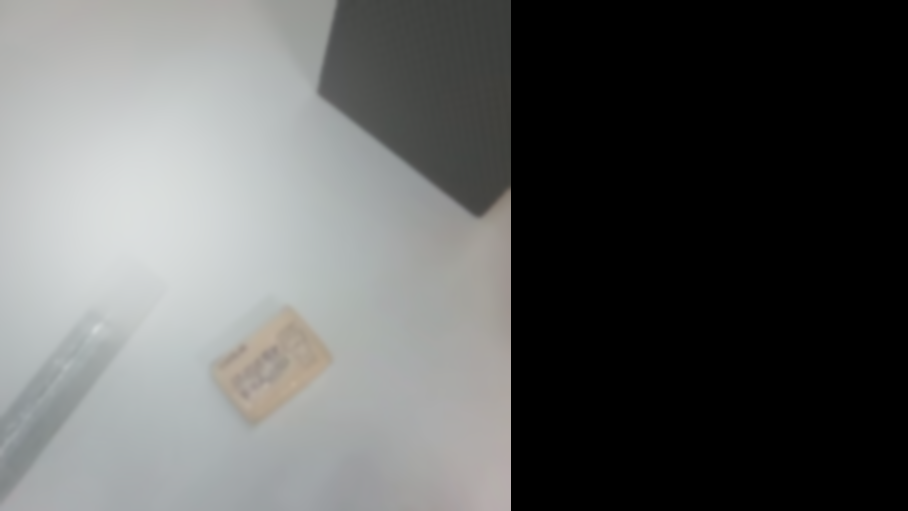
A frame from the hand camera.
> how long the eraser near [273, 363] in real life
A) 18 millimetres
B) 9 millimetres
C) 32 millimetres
C)
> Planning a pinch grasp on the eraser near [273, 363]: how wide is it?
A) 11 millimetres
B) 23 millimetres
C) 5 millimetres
B)
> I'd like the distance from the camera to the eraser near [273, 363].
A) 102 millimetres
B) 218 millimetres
B)
